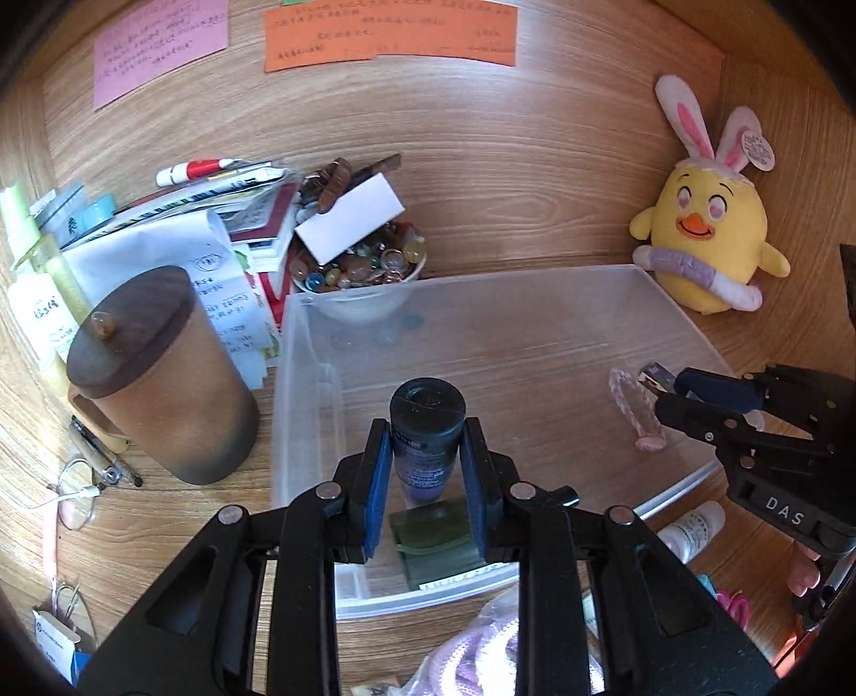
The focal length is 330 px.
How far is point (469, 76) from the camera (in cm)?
20.7
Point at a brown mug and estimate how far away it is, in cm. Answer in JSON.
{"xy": [153, 375], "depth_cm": 10.6}
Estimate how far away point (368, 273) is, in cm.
22.6
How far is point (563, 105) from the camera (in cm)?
23.4
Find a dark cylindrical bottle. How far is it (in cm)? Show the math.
Position in the image: (426, 409)
Opposite edges: (392, 440), (459, 440)
Apparent span = 459 − 392 = 67 px
True span ≈ 2.3 cm
Depth = focal length × true span ÷ apparent span = 330 × 2.3 ÷ 67 = 11.3 cm
